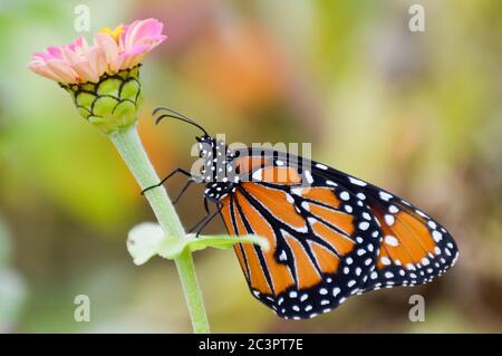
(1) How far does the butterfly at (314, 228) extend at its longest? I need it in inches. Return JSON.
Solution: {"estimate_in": 2.1}
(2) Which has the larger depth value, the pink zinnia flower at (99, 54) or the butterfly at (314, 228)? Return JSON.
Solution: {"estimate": "butterfly"}
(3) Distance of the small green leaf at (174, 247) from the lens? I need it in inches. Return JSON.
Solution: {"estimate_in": 6.4}
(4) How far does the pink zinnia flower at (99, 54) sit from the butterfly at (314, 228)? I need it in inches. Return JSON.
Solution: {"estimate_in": 2.9}
